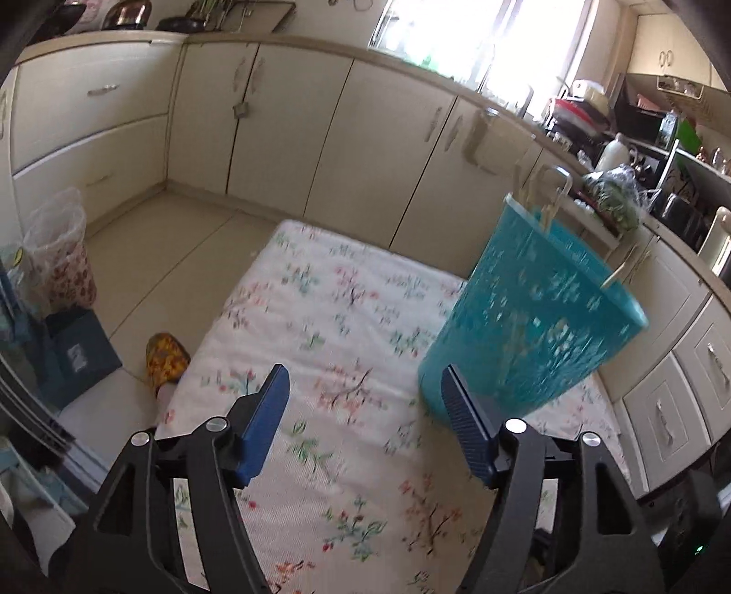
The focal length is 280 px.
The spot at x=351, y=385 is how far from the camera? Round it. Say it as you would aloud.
twenty centimetres
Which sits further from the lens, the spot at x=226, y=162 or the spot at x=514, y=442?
the spot at x=226, y=162
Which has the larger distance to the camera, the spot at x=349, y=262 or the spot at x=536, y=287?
the spot at x=349, y=262
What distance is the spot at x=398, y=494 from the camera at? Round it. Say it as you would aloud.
fifteen centimetres
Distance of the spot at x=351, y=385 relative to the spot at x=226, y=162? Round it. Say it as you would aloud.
one hundred twelve centimetres
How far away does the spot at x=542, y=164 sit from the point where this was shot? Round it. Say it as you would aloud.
eighty-one centimetres
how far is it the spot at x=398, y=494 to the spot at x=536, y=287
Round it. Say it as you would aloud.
fifteen centimetres
